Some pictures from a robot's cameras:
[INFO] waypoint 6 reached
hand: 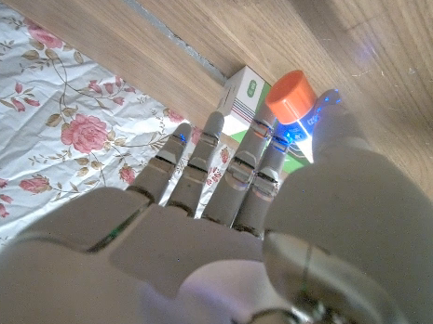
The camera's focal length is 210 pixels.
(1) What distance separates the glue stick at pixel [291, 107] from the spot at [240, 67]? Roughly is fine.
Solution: 20 centimeters
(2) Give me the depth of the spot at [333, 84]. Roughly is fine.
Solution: 26 centimeters
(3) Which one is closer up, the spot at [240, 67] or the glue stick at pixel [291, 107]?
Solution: the glue stick at pixel [291, 107]
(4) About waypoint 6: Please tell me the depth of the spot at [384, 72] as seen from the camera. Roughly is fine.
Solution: 21 centimeters
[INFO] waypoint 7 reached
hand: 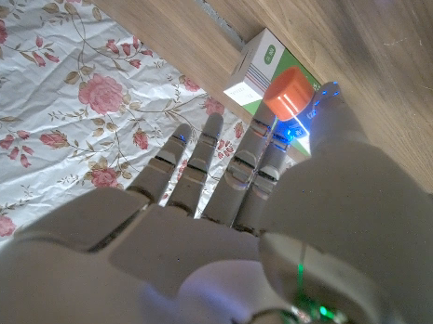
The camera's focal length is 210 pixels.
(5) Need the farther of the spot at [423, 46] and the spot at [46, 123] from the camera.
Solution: the spot at [46, 123]
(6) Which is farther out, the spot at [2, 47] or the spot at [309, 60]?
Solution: the spot at [2, 47]
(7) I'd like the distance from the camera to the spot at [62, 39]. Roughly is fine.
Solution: 44 centimeters
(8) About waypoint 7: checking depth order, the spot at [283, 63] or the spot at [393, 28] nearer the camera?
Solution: the spot at [393, 28]
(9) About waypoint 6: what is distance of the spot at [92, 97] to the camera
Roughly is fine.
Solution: 48 centimeters
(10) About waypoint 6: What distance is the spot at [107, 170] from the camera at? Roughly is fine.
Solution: 50 centimeters
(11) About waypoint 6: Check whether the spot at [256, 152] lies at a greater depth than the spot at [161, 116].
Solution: no
